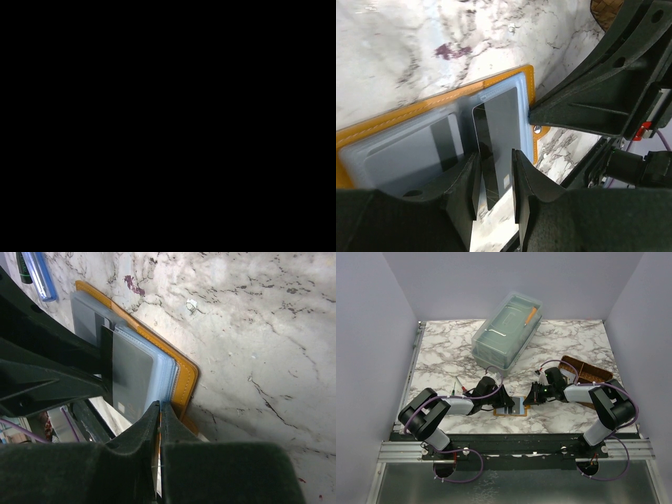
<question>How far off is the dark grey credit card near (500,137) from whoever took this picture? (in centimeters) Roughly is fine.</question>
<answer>16</answer>
